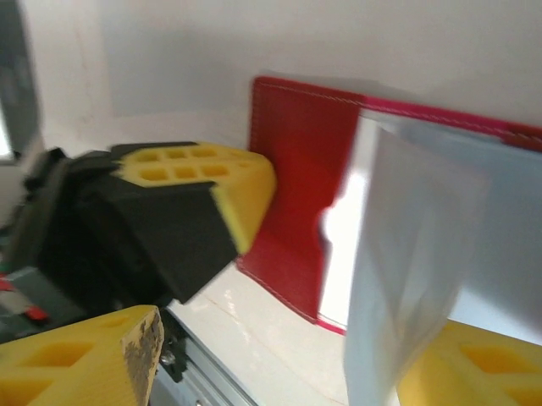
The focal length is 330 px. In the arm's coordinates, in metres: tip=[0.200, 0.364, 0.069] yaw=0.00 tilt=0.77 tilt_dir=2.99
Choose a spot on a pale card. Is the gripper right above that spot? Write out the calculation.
Pale card: at (406, 271)
Going straight down, the gripper lands at: (367, 255)
Offset right in the picture ≈ 0.017 m
Offset up in the picture ≈ 0.001 m
Picture right, in the arm's axes = (cos(yaw), sin(yaw)) = (cos(0.00), sin(0.00)) = (1.000, 0.000)
Picture up, in the arm's axes = (-sin(yaw), cos(yaw)) = (0.000, 1.000)
Move = offset right × picture right + offset up × picture up = 0.017 × (1.000, 0.000) + 0.001 × (0.000, 1.000) = (0.017, 0.001) m
New position = tip + move = (0.200, 0.364) + (0.017, 0.001) = (0.217, 0.365) m
Length of the move = √(0.017² + 0.001²) = 0.017 m
Lined up (within 0.02 m)? 0.017 < 0.02, so yes
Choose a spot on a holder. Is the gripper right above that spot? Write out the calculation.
Holder: at (296, 169)
Going straight down, the gripper lands at: (367, 255)
Offset right in the picture ≈ -0.038 m
Offset up in the picture ≈ 0.026 m
Picture right, in the arm's axes = (cos(yaw), sin(yaw)) = (cos(0.00), sin(0.00)) = (1.000, 0.000)
Picture up, in the arm's axes = (-sin(yaw), cos(yaw)) = (0.000, 1.000)
Move = offset right × picture right + offset up × picture up = -0.038 × (1.000, 0.000) + 0.026 × (0.000, 1.000) = (-0.038, 0.026) m
New position = tip + move = (0.200, 0.364) + (-0.038, 0.026) = (0.162, 0.390) m
Length of the move = √((-0.038)² + 0.026²) = 0.046 m
Lined up (within 0.02 m)? 0.046 ≥ 0.02, so no
